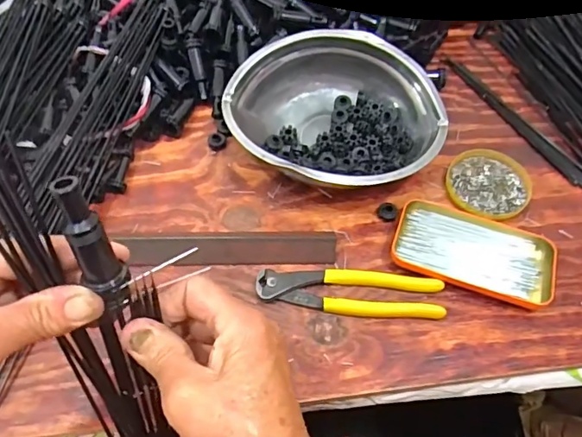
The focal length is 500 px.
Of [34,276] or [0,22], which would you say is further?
[0,22]

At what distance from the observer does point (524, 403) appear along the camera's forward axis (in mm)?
1061

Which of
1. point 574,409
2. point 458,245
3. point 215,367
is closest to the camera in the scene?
point 215,367

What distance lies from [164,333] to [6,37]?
17.57 inches

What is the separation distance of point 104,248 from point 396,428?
887 millimetres

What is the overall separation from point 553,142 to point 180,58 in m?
0.44

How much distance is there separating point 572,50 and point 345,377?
1.574 ft

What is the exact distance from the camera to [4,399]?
39.8 cm

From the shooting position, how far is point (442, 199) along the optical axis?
0.52 m

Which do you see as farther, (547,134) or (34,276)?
(547,134)

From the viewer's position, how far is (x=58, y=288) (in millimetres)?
255

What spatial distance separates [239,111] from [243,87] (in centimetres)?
2.5

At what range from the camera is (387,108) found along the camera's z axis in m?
0.56

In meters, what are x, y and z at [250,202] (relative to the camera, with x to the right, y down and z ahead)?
(-0.041, -0.016, 0.508)

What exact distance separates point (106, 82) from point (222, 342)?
1.277 ft

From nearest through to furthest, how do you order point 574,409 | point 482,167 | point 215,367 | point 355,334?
1. point 215,367
2. point 355,334
3. point 482,167
4. point 574,409

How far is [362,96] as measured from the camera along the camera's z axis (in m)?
0.56

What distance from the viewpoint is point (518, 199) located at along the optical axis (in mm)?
509

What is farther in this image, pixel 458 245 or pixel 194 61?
pixel 194 61

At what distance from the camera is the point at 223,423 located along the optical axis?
232mm

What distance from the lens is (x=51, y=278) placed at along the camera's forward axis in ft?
0.85

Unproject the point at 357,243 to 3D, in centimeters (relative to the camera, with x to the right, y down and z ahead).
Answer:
(6.4, 2.4, 48.4)

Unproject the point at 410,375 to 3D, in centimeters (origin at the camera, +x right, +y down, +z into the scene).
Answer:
(10.0, 13.2, 41.8)
